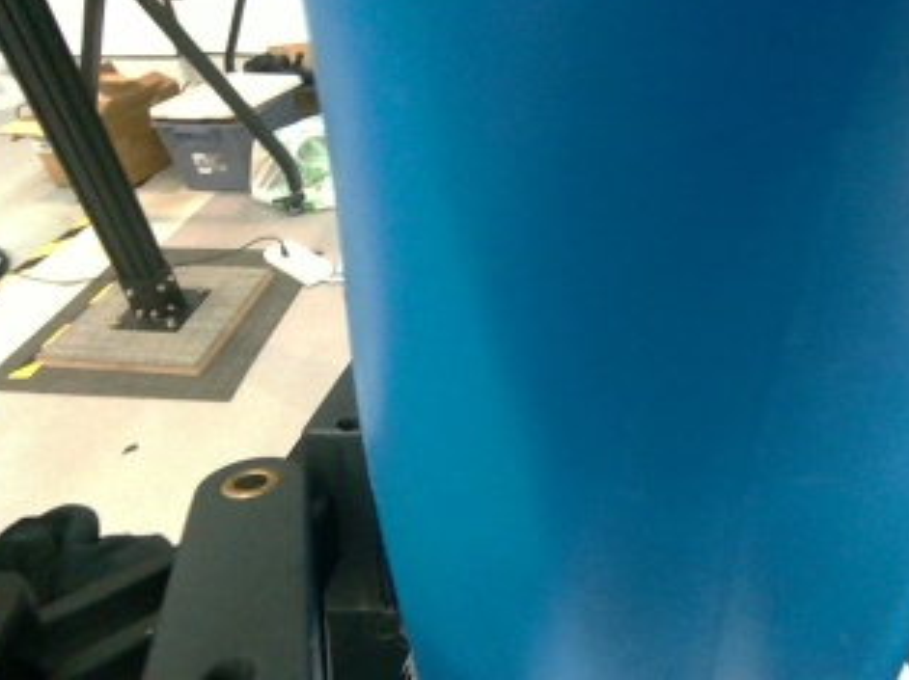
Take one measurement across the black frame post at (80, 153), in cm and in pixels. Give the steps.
Physical size ≈ 12.0 cm
Opposite edges: (58, 164), (109, 139)
Size in the image = √((109 − 58)² + (164 − 139)²) = 57 px
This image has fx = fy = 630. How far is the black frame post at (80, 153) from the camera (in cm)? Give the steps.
Distance = focal length × physical size / size in the image = 630 × 12.0 / 57 = 132.6 cm
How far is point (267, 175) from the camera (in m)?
2.17
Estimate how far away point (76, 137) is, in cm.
135.8
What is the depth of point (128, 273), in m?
1.55
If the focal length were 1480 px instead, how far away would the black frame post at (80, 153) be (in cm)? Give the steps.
Distance = focal length × physical size / size in the image = 1480 × 12.0 / 57 = 311.6 cm
